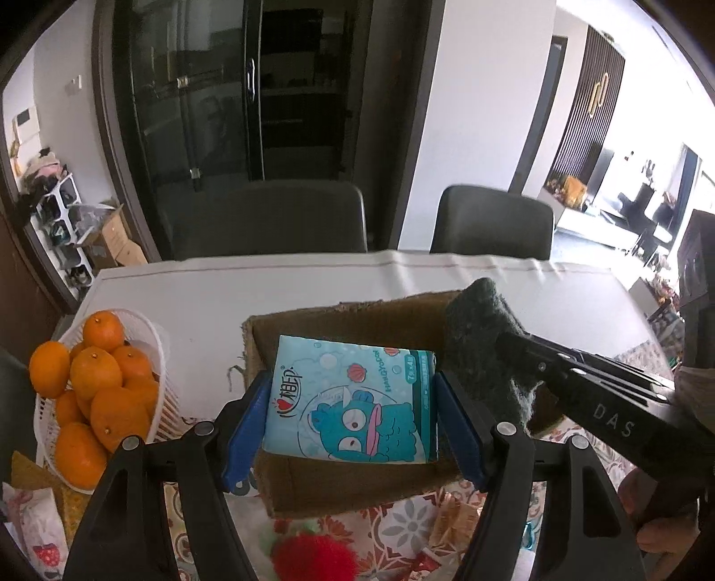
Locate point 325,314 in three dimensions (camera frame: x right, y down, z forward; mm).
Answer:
(-23, 8, 215)

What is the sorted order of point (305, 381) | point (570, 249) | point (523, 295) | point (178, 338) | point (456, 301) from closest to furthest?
1. point (305, 381)
2. point (456, 301)
3. point (178, 338)
4. point (523, 295)
5. point (570, 249)

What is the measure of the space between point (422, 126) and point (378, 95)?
1.006ft

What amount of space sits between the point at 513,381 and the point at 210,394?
0.331 metres

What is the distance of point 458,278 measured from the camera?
1.596 ft

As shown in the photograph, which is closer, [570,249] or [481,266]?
[481,266]

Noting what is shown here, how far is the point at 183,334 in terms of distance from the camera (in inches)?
14.01

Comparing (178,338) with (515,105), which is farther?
(515,105)

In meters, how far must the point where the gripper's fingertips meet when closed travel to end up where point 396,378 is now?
0.027

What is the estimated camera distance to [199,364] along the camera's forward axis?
32.9cm

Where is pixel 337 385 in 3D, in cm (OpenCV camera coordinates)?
(-0.7, 3.2, 10.6)

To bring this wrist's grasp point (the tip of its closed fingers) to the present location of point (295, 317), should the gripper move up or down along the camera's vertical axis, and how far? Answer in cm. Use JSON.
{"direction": "up", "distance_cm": 2.5}

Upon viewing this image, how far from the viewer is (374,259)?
0.496 metres

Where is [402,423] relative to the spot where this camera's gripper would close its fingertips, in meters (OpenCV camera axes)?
(0.020, 0.013, -0.030)

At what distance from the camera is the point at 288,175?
2245mm

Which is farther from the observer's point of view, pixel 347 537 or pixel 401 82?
pixel 401 82

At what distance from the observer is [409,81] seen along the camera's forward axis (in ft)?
3.086

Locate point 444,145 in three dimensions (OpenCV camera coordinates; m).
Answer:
(0.430, -0.755, 1.098)

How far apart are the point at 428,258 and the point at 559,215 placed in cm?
233.1

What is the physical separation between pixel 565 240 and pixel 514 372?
9.464ft

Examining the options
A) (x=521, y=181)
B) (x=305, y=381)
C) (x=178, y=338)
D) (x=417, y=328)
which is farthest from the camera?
(x=521, y=181)

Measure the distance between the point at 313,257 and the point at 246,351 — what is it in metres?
0.324

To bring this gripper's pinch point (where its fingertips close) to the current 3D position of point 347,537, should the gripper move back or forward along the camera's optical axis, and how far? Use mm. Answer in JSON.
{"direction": "forward", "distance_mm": 81}

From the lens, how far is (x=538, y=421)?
7.02 inches

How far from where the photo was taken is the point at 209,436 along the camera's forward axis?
2.66 inches

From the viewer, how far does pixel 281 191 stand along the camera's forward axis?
436mm

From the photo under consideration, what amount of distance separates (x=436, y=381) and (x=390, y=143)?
148.5 centimetres
